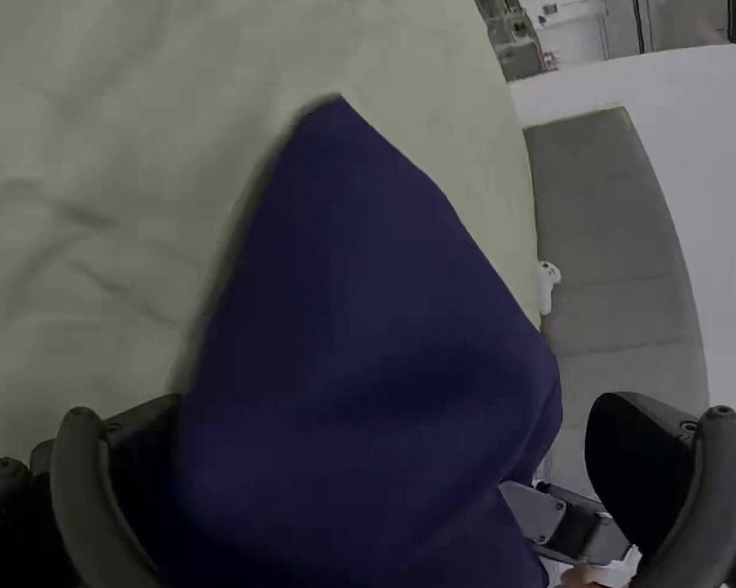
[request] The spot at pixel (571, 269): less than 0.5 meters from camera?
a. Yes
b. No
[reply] b
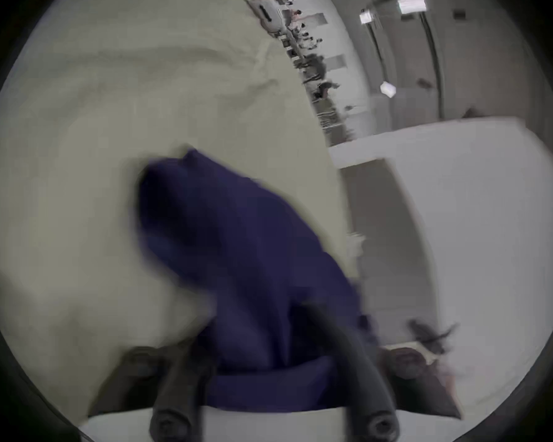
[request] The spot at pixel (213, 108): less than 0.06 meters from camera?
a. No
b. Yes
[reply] a
